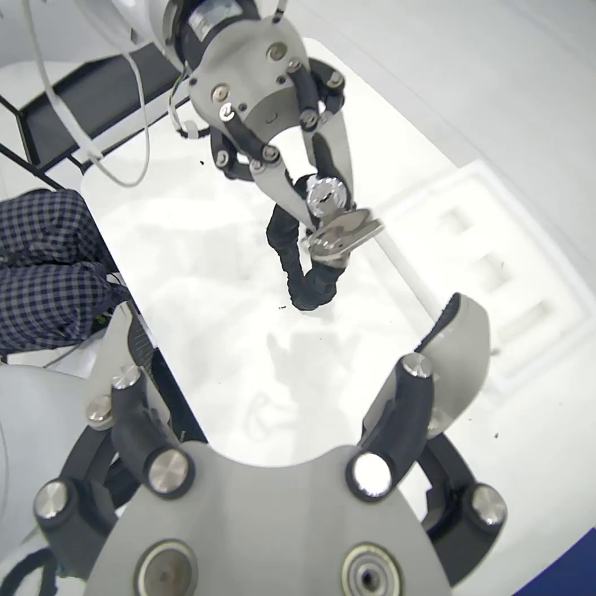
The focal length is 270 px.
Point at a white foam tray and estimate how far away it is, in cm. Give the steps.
Position in the image: (463, 235)
Opposite edges: (420, 189), (558, 360)
Size in the image = √((558 − 420)² + (360 − 189)²) = 220 px
True size ≈ 31.4 cm
Distance from the camera = focal length × true size ÷ size in the image = 270 × 31.4 ÷ 220 = 38.5 cm
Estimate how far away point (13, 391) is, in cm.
30.0
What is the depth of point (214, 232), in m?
0.48
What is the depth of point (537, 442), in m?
0.34
